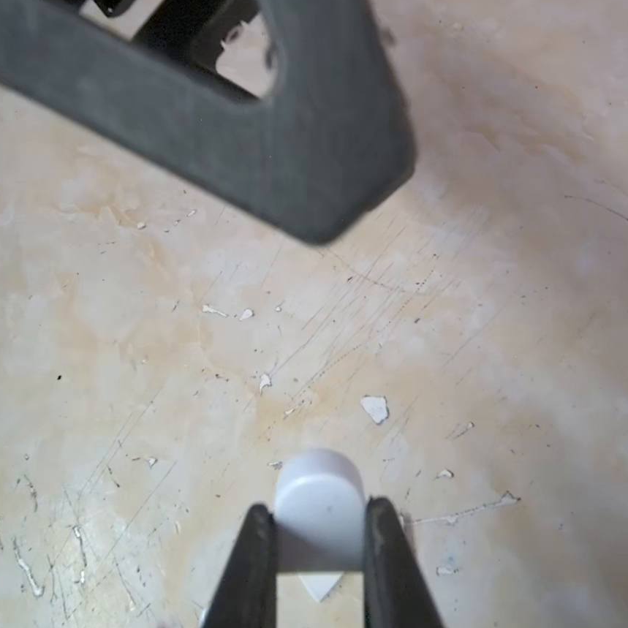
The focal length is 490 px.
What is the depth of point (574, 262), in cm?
26.1
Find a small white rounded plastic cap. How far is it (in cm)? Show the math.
Position in the image: (318, 508)
Opposite edges: (273, 511), (364, 511)
Size in the image = 364 - 273 = 91 px
Physical size ~ 1.6 cm
Depth = focal length * physical size / size in the image = 490 * 1.6 / 91 = 8.6 cm
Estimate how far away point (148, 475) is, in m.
0.229
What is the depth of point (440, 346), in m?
0.245
